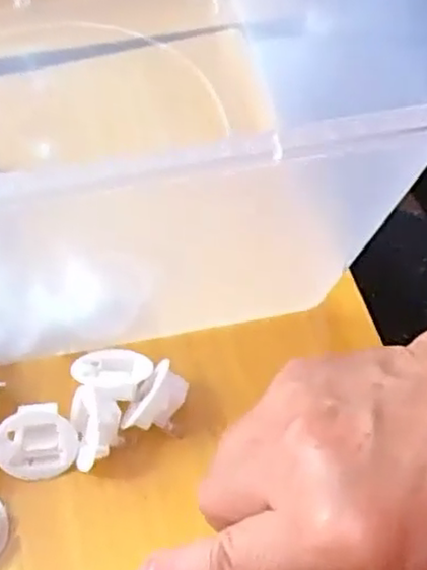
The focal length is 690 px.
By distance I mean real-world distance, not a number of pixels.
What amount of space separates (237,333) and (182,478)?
69 millimetres

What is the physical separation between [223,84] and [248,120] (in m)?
0.030

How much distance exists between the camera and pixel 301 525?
0.193 m

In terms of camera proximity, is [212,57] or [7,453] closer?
[7,453]

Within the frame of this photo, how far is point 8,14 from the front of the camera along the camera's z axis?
0.423 m

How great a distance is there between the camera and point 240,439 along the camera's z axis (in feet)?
0.741

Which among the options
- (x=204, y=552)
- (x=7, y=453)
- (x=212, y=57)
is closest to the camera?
(x=204, y=552)

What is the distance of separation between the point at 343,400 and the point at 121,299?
123mm

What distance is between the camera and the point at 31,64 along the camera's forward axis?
1.334ft

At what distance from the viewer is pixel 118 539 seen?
0.269 m

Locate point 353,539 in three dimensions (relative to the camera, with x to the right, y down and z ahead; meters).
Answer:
(0.037, 0.067, 0.184)

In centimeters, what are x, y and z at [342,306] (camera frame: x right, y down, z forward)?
(5.8, 1.0, 31.8)

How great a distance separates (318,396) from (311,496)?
0.108ft

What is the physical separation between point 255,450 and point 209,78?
24.3 centimetres

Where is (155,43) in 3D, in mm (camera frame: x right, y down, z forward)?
(-34, -143, 416)

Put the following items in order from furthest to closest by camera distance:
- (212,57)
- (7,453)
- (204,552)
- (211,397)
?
(212,57) → (211,397) → (7,453) → (204,552)

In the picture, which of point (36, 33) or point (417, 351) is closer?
point (417, 351)

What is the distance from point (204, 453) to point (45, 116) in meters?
0.198

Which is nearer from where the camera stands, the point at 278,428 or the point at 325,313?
the point at 278,428

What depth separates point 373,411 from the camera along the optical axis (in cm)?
20.6

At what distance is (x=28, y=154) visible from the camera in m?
0.356

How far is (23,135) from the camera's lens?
36.1cm

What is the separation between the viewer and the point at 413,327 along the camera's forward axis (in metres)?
0.332
